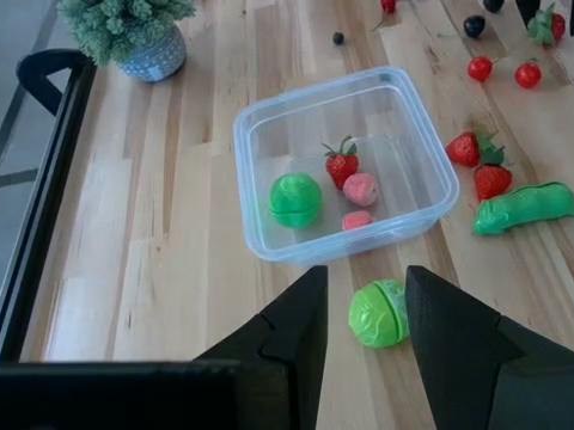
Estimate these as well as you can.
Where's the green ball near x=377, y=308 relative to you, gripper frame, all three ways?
That's 18 mm right, 108 mm down and 155 mm forward.

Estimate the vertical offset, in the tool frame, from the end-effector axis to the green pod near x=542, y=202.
For the arm to point straight at the green pod near x=542, y=202, its up/down shift in the gripper's own frame is 41 mm down.

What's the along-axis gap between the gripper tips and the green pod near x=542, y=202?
211 mm along the approach axis.

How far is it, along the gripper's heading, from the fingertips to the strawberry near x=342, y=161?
260 mm in the pointing direction.

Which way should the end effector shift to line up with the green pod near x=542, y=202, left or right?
Pretty sure it's right.

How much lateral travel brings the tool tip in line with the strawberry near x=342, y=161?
8 mm left, approximately.

